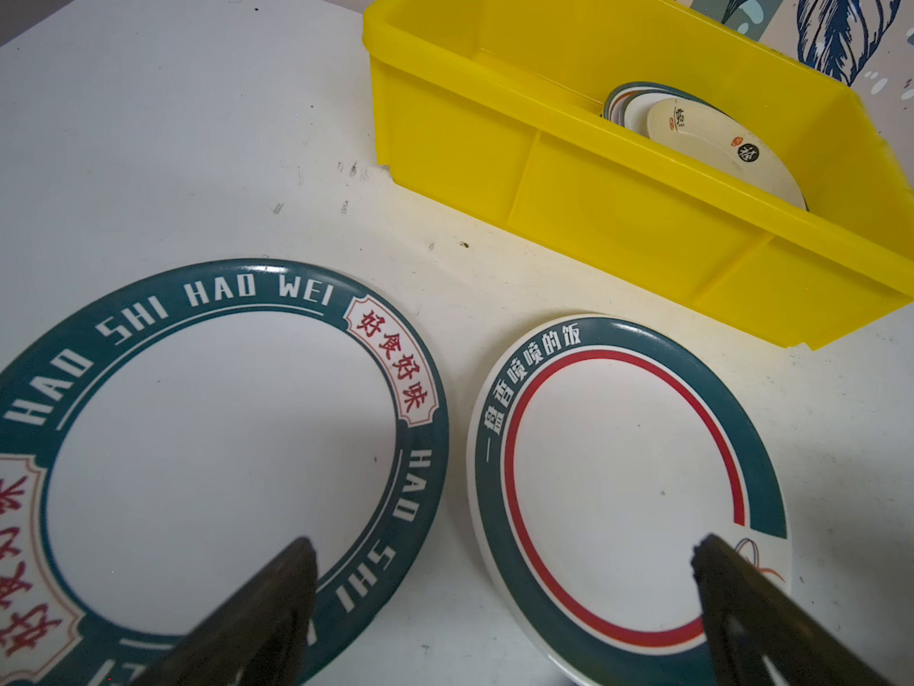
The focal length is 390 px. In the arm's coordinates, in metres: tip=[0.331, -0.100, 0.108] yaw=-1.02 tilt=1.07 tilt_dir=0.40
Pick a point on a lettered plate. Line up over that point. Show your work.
Lettered plate: pixel (618, 458)
Going straight down, the gripper lands at: (443, 580)
Error right in the picture ~ 0.093 m
Error up in the picture ~ 0.056 m
Picture right, in the arm's axes = (cos(yaw), sin(yaw)) = (cos(-1.02), sin(-1.02)) = (0.523, -0.852)
Picture up, in the arm's axes = (-sin(yaw), cos(yaw)) = (0.852, 0.523)
Move = error right * picture right + error up * picture up = 0.093 * (0.523, -0.852) + 0.056 * (0.852, 0.523) = (0.096, -0.050) m
Goal = tip + move = (0.331, -0.100) + (0.096, -0.050) = (0.427, -0.150) m
Length of the move = sqrt(0.096**2 + (-0.050)**2) = 0.108 m
Lined up already (within 0.02 m)? 0.108 >= 0.02, so no
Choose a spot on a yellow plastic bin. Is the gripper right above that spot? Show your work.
Yellow plastic bin: pixel (496, 77)
Going straight down, the gripper lands at: (443, 580)
Error right in the picture ~ -0.004 m
Error up in the picture ~ 0.210 m
Picture right, in the arm's axes = (cos(yaw), sin(yaw)) = (cos(-1.02), sin(-1.02)) = (0.523, -0.852)
Picture up, in the arm's axes = (-sin(yaw), cos(yaw)) = (0.852, 0.523)
Move = error right * picture right + error up * picture up = -0.004 * (0.523, -0.852) + 0.210 * (0.852, 0.523) = (0.177, 0.113) m
Goal = tip + move = (0.331, -0.100) + (0.177, 0.113) = (0.508, 0.013) m
Length of the move = sqrt(0.177**2 + 0.113**2) = 0.210 m
Lined up (within 0.02 m)? 0.210 >= 0.02, so no
